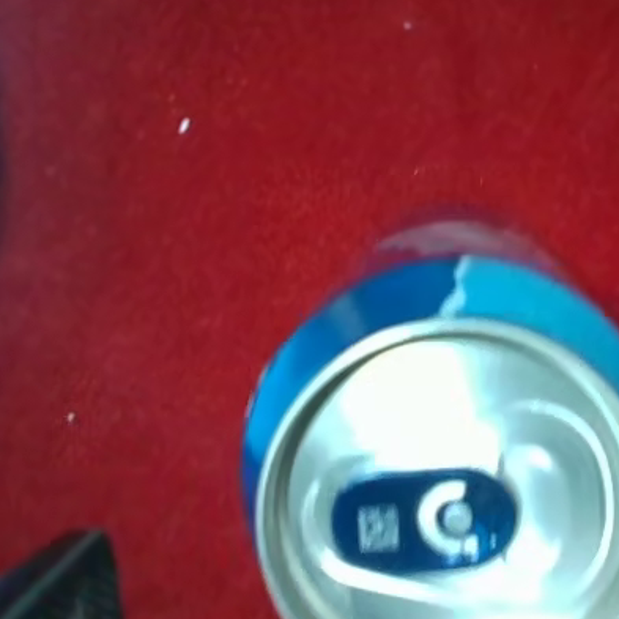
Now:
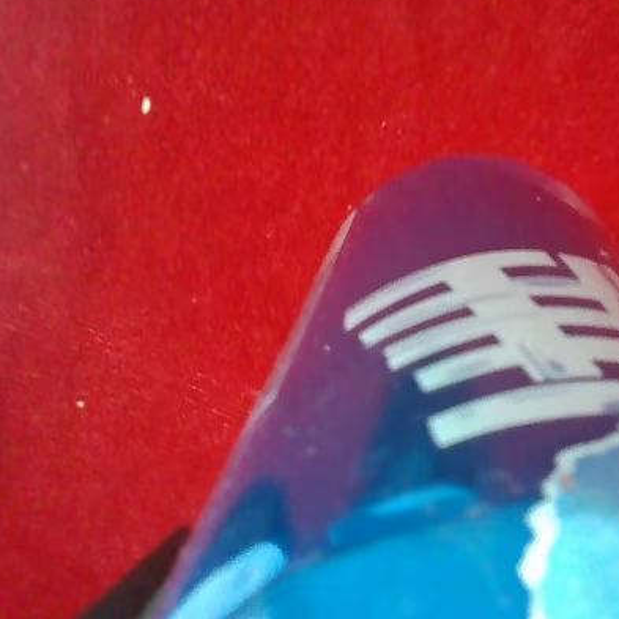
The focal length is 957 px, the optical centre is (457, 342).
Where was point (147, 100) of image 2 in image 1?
[185, 120]
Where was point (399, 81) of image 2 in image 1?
[436, 131]
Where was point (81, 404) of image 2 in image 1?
[70, 416]
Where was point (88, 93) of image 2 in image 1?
[127, 107]
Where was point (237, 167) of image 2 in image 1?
[265, 196]
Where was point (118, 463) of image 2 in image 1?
[101, 482]
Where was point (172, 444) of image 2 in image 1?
[160, 467]
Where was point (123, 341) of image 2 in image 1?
[125, 356]
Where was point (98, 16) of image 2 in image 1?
[148, 33]
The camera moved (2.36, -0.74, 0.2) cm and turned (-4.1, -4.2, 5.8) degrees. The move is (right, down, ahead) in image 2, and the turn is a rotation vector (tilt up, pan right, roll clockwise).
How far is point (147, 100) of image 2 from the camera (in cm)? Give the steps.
Match in image 1: (185, 120)
Lens distortion: small
Without the rotation = (185, 120) rotated by (4.1, 4.2, -5.8) degrees = (231, 77)
Disparity in x = 231 - 147 = 84 px
Pixels from centre = 231 - 457 = -226 px
Depth = (focal length * move right - pixels from centre * move ahead) / disparity = (957 * 2.36 - (-226) * 0.2) / 84 = (2258.52 - (-45.2)) / 84 = 2303.72 / 84 = 27.4 cm
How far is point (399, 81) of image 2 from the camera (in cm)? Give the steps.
Match in image 1: (436, 131)
Lens distortion: small
Without the rotation = (436, 131) rotated by (4.1, 4.2, -5.8) degrees = (481, 58)
Disparity in x = 481 - 399 = 82 px
Pixels from centre = 481 - 457 = 24 px
Depth = (focal length * move right - pixels from centre * move ahead) / disparity = (957 * 2.36 - 24 * 0.2) / 82 = (2258.52 - 4.8) / 82 = 2253.72 / 82 = 27.5 cm
